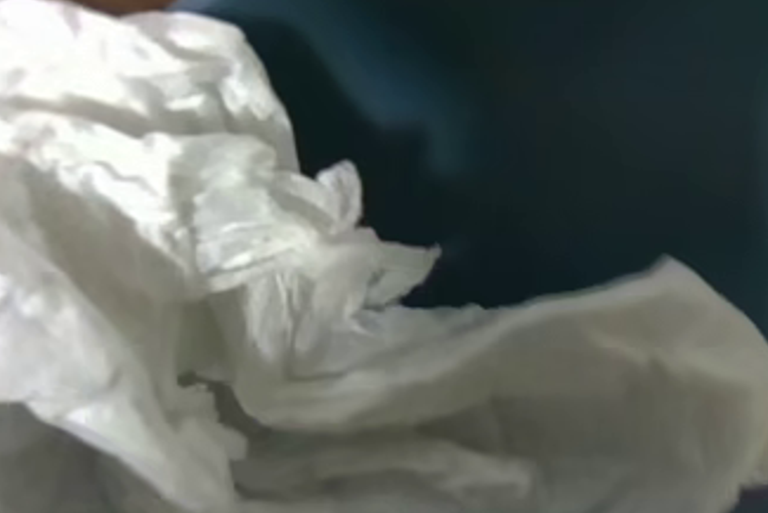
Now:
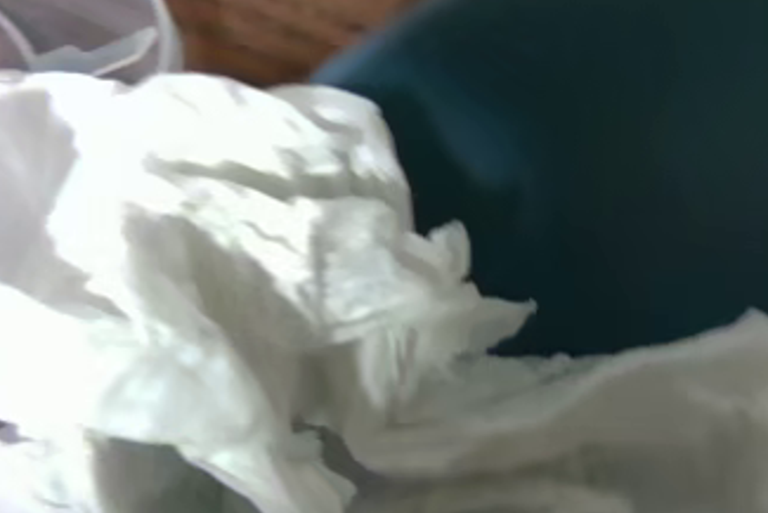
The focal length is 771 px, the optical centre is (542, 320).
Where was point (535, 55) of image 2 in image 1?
out of view
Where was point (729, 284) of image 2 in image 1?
[637, 235]
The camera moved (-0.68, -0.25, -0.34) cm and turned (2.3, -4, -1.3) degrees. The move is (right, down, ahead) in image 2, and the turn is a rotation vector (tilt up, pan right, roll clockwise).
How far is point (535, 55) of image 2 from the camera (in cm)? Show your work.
Same point in image 1: out of view, so can't triangulate
Depth ≈ 9.5 cm
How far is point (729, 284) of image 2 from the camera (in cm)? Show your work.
Same point in image 1: (637, 235)
Lens distortion: small
With the camera's turn undone = (637, 235) rotated by (-2.3, 4, 1.3) degrees = (693, 268)
Shift in x = 693 − 729 = -36 px
Pixels from centre = 693 − 542 = 151 px
Depth = (focal length × move right − pixels from centre × move ahead) / shift = (771 × (-0.68) − 151 × (-0.34)) / (-36) = (-524.28 − (-51.34)) / (-36) = -472.94 / (-36) = 13.1 cm
